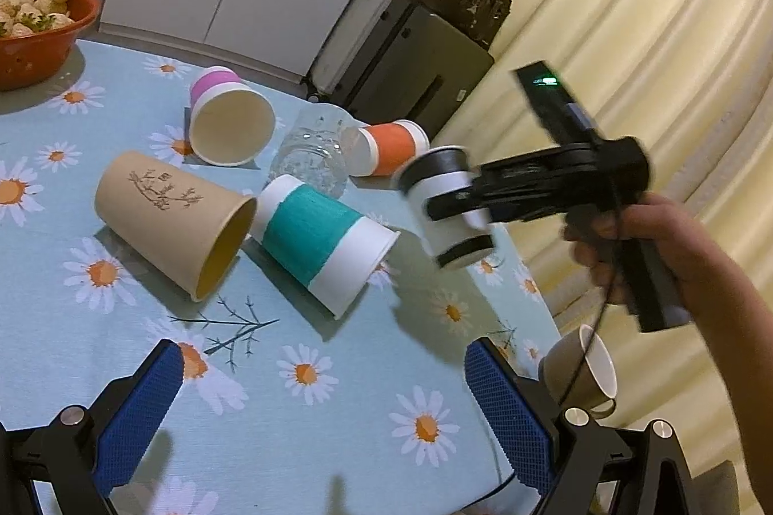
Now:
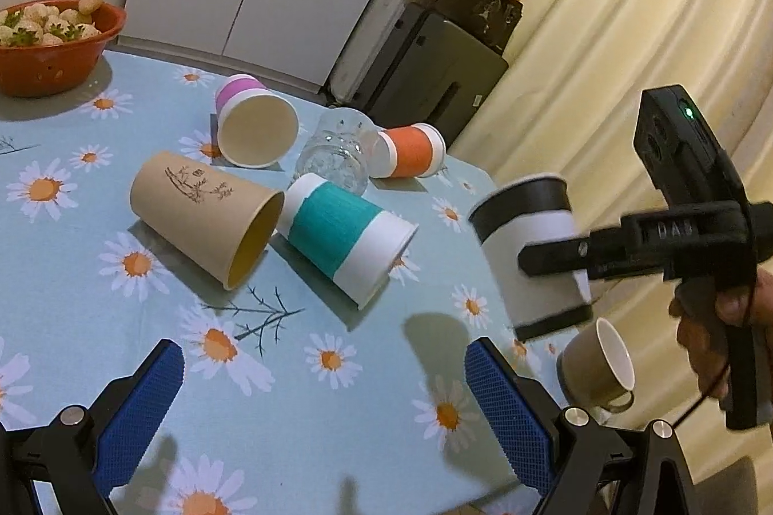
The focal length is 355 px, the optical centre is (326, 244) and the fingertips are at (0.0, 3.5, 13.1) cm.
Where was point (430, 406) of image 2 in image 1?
[408, 419]
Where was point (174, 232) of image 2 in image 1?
[140, 240]
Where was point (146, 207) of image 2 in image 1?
[111, 212]
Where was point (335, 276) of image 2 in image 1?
[311, 285]
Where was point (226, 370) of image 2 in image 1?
[196, 387]
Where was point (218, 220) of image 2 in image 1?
[186, 228]
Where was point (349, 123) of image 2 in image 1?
[329, 120]
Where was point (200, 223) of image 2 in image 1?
[167, 231]
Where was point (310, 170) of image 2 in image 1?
[286, 170]
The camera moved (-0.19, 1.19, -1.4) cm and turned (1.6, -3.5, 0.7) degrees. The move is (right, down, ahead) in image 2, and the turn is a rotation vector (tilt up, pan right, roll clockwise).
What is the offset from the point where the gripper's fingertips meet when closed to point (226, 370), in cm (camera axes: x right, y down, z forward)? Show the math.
Match in image 1: (196, 387)
Lens distortion: too large to triangulate
Estimated depth ≈ 19.2 cm
Right of the camera ≈ -5.8 cm
Down from the camera ≈ 7.3 cm
From the fingertips = (right, down, depth) - fingertips = (-5.8, 7.3, 19.2) - (0.0, 3.5, 13.1) = (-5.8, 3.8, 6.1) cm
Between the fingers? no
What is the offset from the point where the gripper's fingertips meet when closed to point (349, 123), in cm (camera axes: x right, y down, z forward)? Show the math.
Match in image 1: (329, 120)
Lens distortion: small
Corrected for the turn = (329, 120) rotated by (-1.6, 3.5, -0.7) degrees = (349, 131)
Shift in y = 131 - 123 = 8 px, too small to triangulate
Estimated depth ≈ 33.1 cm
Right of the camera ≈ 2.3 cm
Down from the camera ≈ -11.9 cm
From the fingertips = (right, down, depth) - fingertips = (2.3, -11.9, 33.1) - (0.0, 3.5, 13.1) = (2.3, -15.4, 20.0) cm
Between the fingers? no
